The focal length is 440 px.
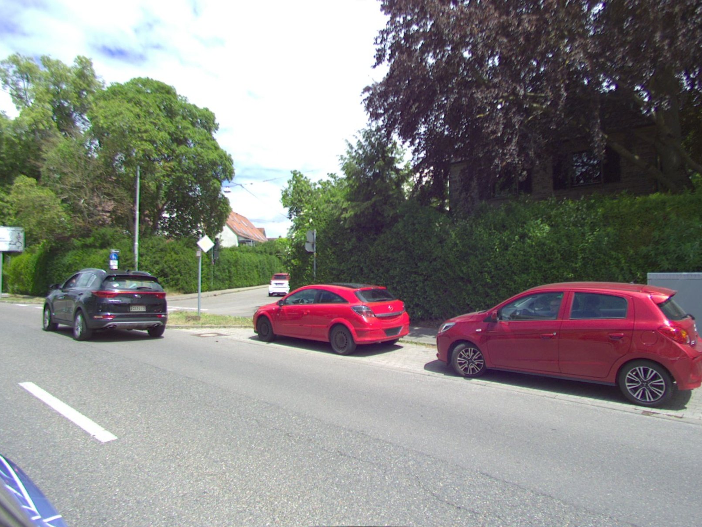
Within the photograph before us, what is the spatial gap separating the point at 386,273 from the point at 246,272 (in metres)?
32.5

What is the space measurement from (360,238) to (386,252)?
1339mm

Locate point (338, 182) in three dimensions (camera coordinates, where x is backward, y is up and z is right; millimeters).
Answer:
(-18033, 3248, -518)

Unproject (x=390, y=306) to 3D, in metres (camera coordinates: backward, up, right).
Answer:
(-8.96, -0.85, 0.81)

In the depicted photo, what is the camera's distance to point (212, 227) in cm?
3489

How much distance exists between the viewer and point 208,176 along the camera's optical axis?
32186 mm

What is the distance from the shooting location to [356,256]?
46.8 feet

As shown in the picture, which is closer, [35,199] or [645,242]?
[645,242]

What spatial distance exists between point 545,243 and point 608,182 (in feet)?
30.1

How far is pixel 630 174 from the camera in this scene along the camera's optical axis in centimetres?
1660

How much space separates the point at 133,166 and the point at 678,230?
1269 inches

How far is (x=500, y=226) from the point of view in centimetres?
1144

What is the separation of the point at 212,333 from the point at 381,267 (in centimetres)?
537

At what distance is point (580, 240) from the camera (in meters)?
9.69

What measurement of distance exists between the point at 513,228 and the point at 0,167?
47124 mm

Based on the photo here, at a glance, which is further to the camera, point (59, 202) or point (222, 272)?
point (222, 272)

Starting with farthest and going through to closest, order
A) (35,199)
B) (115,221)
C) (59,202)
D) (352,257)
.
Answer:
(115,221)
(59,202)
(35,199)
(352,257)

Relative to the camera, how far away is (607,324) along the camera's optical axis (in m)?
5.54

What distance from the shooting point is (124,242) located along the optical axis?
3024 cm

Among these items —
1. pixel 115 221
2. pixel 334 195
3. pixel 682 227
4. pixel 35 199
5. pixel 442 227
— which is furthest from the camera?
pixel 115 221

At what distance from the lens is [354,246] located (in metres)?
14.4

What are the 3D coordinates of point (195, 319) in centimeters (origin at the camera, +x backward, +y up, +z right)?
(-1381, -171, -485)

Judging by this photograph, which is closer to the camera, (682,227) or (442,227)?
(682,227)
